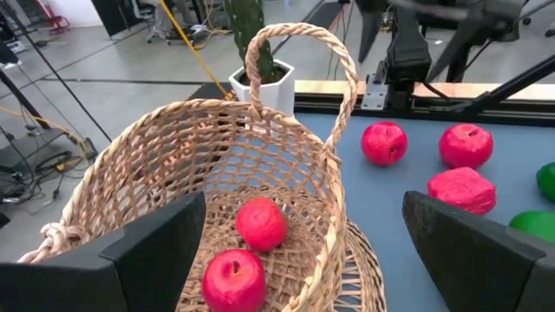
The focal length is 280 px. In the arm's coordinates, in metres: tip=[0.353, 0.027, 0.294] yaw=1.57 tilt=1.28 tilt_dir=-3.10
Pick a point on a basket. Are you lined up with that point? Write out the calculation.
Basket: pixel (200, 174)
Spot straight below the gripper: below the image
Error right in the image ≈ -0.172 m
Error up in the image ≈ 0.278 m
Image right, in the arm's axes = (cos(yaw), sin(yaw)) = (cos(1.57), sin(1.57)) = (0.001, 1.000)
Image up, in the arm's axes = (-sin(yaw), cos(yaw)) = (-1.000, 0.001)
Move = error right × image right + error up × image up = -0.172 × (0.001, 1.000) + 0.278 × (-1.000, 0.001) = (-0.278, -0.172) m
New position = tip + move = (0.353, 0.027) + (-0.278, -0.172) = (0.075, -0.145) m
Distance to move = √((-0.278)² + (-0.172)²) = 0.327 m
Lined up (within 0.02 m)? 0.327 ≥ 0.02, so no
